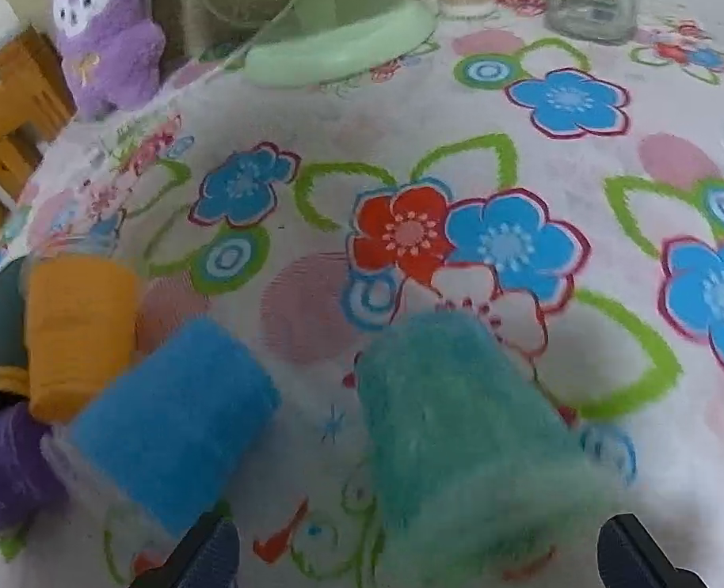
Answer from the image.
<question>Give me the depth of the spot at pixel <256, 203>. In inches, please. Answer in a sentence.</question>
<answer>The spot at pixel <256, 203> lies at roughly 11.7 in from the camera.</answer>
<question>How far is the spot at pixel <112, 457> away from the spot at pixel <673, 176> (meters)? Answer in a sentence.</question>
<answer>The distance of the spot at pixel <112, 457> from the spot at pixel <673, 176> is about 0.304 m.</answer>
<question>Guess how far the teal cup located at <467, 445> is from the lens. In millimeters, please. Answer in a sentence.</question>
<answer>The camera sees the teal cup located at <467, 445> at a depth of 127 mm.</answer>
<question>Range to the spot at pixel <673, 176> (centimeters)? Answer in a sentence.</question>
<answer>The spot at pixel <673, 176> has a depth from the camera of 23.5 cm.</answer>
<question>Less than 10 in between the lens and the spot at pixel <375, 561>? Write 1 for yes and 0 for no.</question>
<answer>1</answer>
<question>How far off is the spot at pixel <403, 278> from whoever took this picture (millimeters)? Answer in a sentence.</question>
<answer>From the viewpoint of this photo, the spot at pixel <403, 278> is 234 mm away.</answer>
